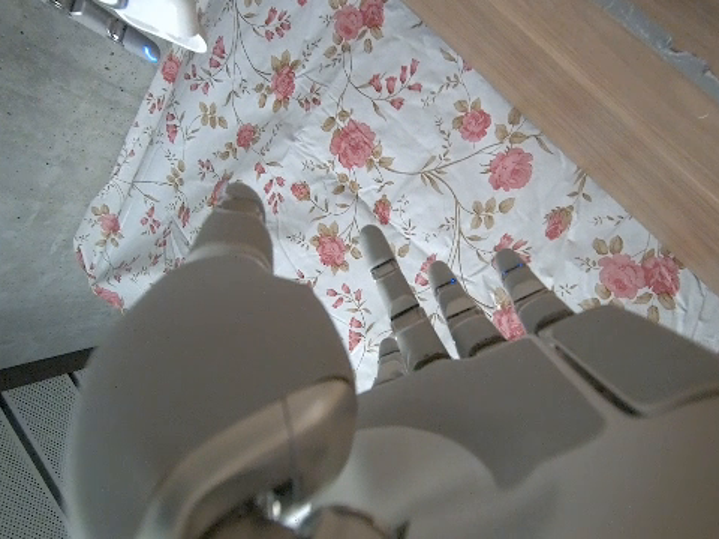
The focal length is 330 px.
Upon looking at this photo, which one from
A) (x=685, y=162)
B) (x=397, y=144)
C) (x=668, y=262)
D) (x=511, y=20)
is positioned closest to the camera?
(x=685, y=162)

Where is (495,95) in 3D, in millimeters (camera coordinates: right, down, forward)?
(207, -243, 493)

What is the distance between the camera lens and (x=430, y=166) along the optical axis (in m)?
0.552

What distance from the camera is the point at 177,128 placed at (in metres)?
0.796

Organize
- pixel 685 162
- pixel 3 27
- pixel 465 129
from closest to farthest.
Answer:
pixel 685 162, pixel 465 129, pixel 3 27

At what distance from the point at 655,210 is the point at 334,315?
0.499 metres

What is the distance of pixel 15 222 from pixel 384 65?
1.011m

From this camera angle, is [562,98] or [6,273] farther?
[6,273]

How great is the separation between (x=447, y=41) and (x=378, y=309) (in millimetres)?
410

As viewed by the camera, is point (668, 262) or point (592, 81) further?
point (668, 262)

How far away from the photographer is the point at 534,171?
473 millimetres

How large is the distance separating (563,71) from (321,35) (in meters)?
0.470

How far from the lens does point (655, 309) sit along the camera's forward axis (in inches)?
16.38

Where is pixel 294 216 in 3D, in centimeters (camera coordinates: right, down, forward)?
(-12.2, -9.3, 65.8)

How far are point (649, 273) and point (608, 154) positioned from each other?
17.6 centimetres

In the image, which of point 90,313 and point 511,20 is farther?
point 90,313

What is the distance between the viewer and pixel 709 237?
31.6cm

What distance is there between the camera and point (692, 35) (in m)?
0.185

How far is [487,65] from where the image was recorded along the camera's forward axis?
1.467 feet

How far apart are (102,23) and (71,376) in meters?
1.567

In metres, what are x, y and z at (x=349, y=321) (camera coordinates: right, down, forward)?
(-0.016, 0.089, 0.624)

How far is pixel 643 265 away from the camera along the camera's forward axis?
0.421 m

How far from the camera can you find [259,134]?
27.55 inches
